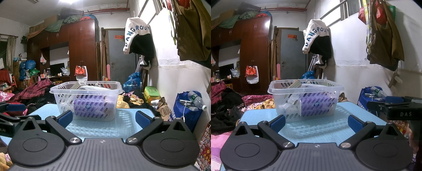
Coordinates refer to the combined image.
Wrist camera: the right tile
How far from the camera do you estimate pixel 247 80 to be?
6.345ft

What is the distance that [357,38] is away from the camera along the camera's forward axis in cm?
92.2

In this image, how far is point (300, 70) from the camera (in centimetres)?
280.0

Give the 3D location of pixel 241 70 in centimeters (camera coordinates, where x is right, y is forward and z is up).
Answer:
(-183.5, 185.1, 57.5)

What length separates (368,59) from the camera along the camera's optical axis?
0.627 meters

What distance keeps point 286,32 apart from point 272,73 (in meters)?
1.245

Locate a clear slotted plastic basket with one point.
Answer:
[279, 90]

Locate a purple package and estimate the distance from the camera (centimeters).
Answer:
[316,104], 36.1 centimeters

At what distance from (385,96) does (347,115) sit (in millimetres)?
517

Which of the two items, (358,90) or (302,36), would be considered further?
(302,36)

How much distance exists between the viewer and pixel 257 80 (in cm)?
202.5

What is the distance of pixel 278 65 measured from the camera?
8.358 ft

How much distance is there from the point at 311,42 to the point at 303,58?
1621 millimetres

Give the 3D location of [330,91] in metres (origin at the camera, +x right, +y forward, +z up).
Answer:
(0.048, 0.357, 0.008)

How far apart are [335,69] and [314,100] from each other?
116.1 centimetres

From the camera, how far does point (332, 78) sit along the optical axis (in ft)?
4.937

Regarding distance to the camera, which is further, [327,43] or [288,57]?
[288,57]

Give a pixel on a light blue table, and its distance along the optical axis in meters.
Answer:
[316, 131], 0.304 meters

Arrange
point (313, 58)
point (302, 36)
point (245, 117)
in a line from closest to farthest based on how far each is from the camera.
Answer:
point (245, 117) < point (313, 58) < point (302, 36)

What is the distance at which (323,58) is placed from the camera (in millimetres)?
1481
